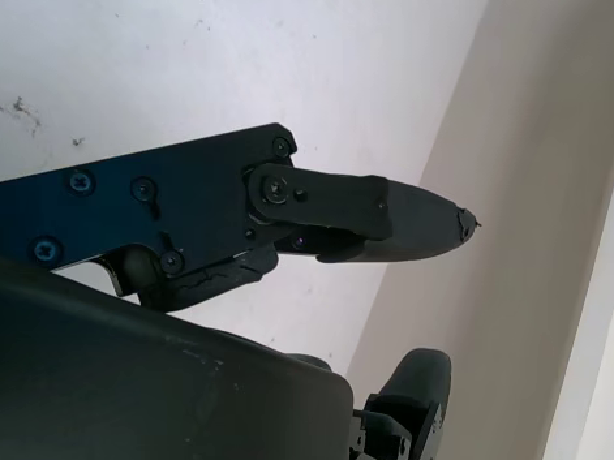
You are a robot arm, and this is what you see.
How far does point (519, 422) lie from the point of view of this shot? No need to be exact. 24 in.
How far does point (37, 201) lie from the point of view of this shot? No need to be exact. 3 in.
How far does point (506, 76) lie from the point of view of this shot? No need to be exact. 29 in.
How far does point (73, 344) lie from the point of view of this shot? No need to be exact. 2 in.
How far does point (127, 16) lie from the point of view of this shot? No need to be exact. 9 in.
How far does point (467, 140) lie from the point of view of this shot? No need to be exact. 28 in.
